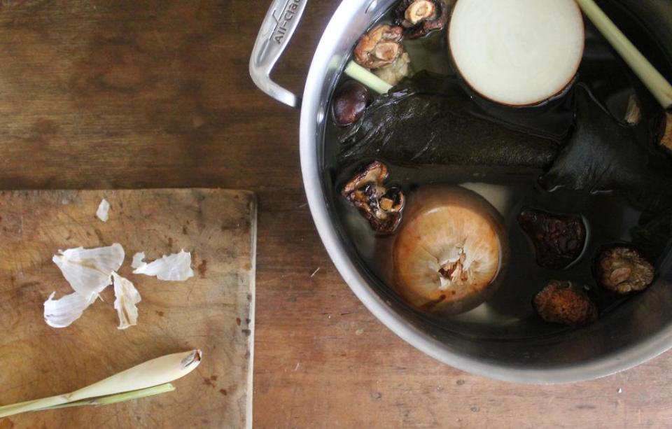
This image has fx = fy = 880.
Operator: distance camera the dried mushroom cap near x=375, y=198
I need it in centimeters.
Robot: 55.4 cm.
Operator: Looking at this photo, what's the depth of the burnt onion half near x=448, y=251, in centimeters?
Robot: Around 54.1 cm.
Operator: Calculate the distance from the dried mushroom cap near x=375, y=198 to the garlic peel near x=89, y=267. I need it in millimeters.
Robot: Somewhere around 204 mm.
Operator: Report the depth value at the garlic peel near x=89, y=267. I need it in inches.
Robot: 23.7 in or so.
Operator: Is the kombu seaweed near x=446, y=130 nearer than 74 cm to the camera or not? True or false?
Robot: True
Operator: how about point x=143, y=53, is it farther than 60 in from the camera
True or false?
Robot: False
